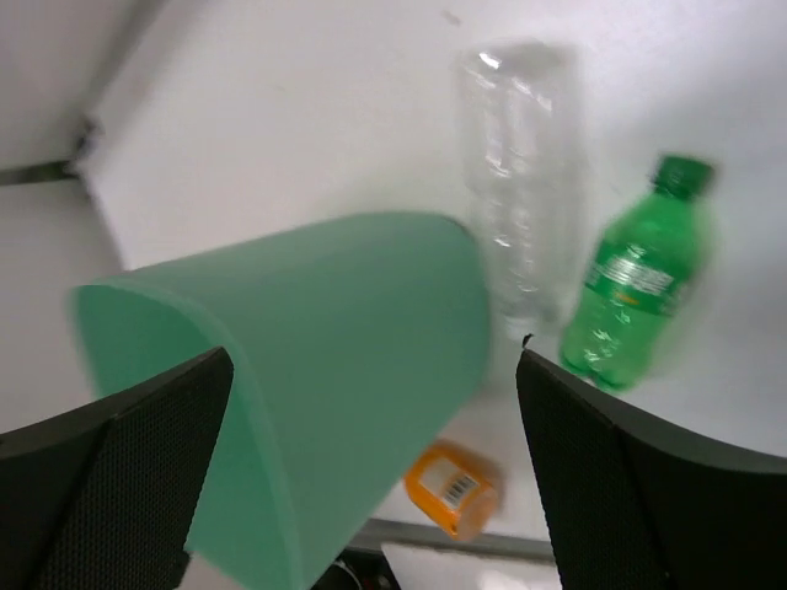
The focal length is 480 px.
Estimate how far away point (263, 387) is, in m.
0.225
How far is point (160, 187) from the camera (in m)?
0.705
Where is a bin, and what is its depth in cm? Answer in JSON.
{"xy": [332, 369], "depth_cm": 26.3}
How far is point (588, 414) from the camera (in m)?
0.094
